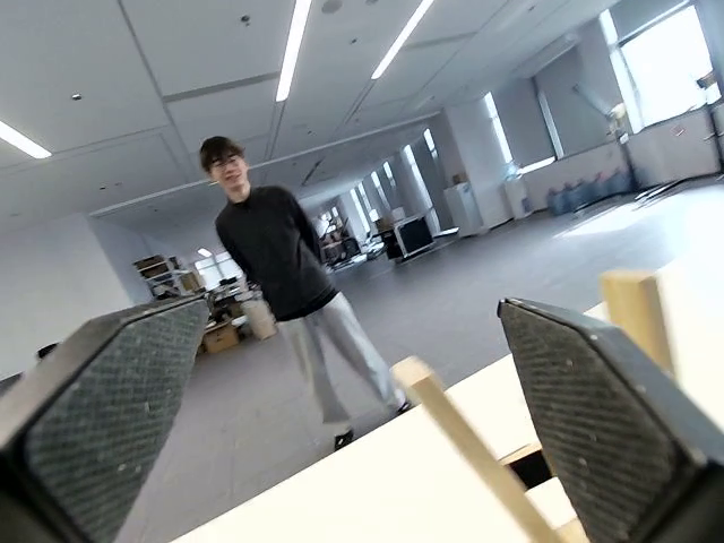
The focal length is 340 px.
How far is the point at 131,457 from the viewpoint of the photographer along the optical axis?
6.3 centimetres

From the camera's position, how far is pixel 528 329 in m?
0.079

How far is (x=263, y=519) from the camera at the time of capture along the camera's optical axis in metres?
0.482

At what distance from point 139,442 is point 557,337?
84mm

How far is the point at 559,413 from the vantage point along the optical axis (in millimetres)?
68

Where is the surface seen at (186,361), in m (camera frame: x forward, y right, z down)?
(0.085, -0.043, 0.018)

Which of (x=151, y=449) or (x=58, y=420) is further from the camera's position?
(x=151, y=449)

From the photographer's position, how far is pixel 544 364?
0.073 metres

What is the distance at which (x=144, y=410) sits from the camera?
6.8 centimetres

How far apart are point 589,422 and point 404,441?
0.521m

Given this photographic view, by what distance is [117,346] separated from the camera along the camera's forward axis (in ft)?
0.199

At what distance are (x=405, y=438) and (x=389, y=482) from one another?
8.5 centimetres

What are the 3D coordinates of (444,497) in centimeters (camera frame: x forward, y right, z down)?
(41.3, 9.9, 24.9)

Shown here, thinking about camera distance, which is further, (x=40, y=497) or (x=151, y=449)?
(x=151, y=449)

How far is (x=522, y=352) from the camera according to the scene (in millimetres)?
83

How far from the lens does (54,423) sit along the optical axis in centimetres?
4.7

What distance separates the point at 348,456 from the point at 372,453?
0.040m

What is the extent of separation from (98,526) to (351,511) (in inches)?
18.13

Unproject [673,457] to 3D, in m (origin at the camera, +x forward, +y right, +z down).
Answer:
(0.042, 0.039, 0.021)

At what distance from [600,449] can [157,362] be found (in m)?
0.085
